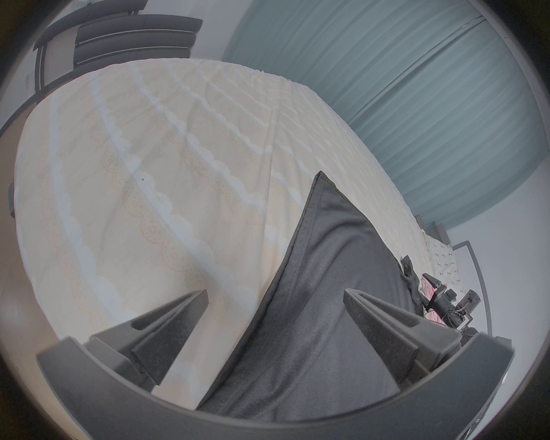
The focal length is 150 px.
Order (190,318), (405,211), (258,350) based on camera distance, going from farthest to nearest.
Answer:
(405,211) > (258,350) > (190,318)

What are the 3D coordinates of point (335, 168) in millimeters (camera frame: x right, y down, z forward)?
(149, -127, 337)

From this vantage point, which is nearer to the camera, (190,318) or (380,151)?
(190,318)

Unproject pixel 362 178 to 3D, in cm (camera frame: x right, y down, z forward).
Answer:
(29.4, -13.8, 44.4)

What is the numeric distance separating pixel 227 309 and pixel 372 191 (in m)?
0.535

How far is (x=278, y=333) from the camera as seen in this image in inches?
4.36

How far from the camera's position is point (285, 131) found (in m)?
0.288

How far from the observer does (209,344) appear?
8.6 cm

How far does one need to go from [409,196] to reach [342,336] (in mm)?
1756

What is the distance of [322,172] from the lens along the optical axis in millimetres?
262

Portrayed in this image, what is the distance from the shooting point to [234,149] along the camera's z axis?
18.6 centimetres

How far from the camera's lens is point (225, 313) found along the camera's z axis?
0.103 metres

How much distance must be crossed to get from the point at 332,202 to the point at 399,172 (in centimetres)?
150.9

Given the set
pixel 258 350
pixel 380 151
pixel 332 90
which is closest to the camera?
pixel 258 350

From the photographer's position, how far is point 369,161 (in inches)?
27.24

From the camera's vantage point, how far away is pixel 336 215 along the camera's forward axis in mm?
234

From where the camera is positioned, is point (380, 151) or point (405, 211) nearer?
point (405, 211)

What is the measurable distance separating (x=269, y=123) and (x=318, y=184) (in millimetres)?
157

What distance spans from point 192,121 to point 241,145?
78 mm

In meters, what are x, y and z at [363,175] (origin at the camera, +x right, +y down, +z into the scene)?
(0.317, -0.160, 0.471)

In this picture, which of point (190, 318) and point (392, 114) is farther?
point (392, 114)

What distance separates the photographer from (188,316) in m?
0.069

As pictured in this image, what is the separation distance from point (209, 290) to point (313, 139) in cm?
39.4
